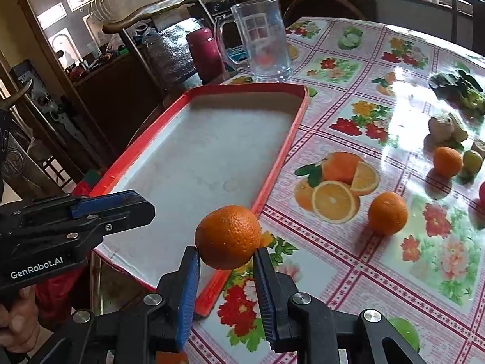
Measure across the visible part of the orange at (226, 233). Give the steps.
True size ≈ 3.1 cm
Opposite edges: (217, 210), (240, 266)
Apparent size = √((240 - 217)² + (266 - 210)²) = 61 px
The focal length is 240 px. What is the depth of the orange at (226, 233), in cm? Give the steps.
Distance = focal length · true size / apparent size = 240 · 3.1 / 61 = 12.2 cm
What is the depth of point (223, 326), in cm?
15.9
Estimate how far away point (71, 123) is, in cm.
103.9
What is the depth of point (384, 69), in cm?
31.5
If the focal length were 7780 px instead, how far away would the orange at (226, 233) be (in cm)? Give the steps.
Distance = focal length · true size / apparent size = 7780 · 3.1 / 61 = 395.4 cm
